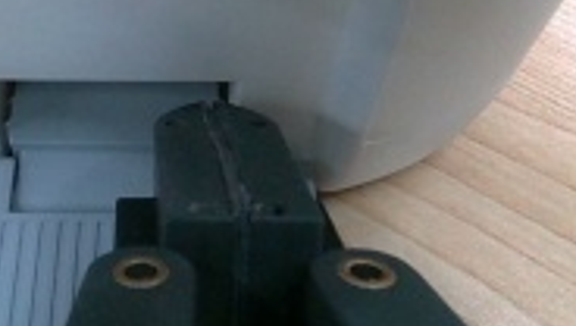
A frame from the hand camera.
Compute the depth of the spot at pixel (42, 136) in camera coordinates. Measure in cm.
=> Roughly 10.3 centimeters.
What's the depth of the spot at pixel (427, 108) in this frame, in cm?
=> Roughly 11.4 centimeters.
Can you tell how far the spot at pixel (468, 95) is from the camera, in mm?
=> Roughly 117 millimeters.
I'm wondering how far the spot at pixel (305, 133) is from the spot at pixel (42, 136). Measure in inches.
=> Roughly 1.7 inches.
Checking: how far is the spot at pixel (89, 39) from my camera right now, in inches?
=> Roughly 3.7 inches.
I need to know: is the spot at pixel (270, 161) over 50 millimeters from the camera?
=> Yes.
